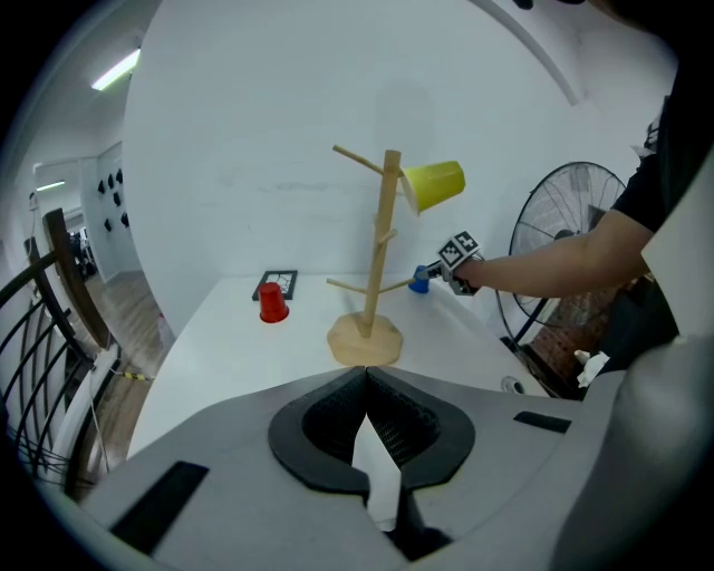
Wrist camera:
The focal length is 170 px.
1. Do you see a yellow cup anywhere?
yes
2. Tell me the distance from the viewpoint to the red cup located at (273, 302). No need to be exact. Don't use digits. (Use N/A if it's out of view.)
three hundred fifty-two millimetres
